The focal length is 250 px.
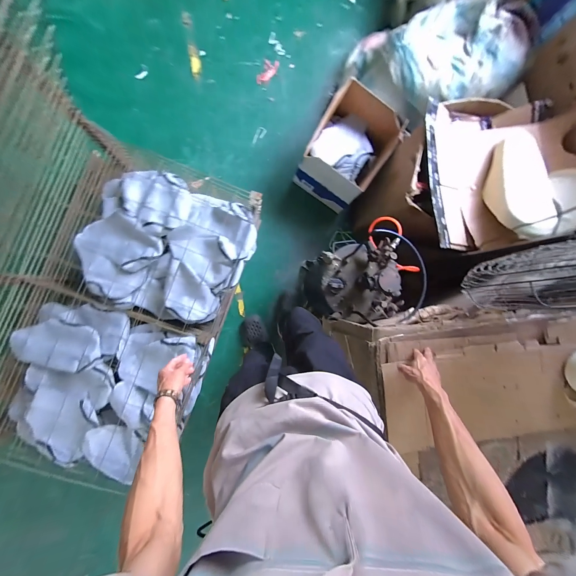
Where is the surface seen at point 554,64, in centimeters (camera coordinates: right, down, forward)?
(120.2, -100.9, 113.0)

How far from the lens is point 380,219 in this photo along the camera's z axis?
3.218ft

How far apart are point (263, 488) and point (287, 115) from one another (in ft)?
5.675

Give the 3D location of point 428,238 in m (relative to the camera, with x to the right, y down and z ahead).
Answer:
(0.559, -0.195, 0.997)

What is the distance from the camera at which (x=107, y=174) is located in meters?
1.034

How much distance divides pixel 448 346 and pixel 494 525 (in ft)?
1.506

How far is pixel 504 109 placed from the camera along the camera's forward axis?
3.710 feet

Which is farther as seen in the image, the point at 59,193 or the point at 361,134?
the point at 361,134

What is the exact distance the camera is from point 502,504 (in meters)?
0.358

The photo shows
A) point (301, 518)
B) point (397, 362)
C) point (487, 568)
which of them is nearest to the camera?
point (487, 568)

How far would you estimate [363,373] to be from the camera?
76.8 cm

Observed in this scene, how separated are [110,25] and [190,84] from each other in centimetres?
45.5

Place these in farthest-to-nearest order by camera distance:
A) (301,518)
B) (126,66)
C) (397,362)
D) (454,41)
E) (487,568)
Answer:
(126,66) > (454,41) > (397,362) > (301,518) > (487,568)

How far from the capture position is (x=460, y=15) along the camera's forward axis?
1.220m

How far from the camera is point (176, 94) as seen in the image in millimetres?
1422

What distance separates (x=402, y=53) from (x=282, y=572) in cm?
171.9

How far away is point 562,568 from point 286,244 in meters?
1.393

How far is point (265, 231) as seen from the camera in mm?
1518

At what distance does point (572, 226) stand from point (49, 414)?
2032mm

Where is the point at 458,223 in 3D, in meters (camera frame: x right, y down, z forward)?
(0.721, -0.274, 1.058)

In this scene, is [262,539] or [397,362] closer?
[262,539]

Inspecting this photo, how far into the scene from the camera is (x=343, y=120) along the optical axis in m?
1.398
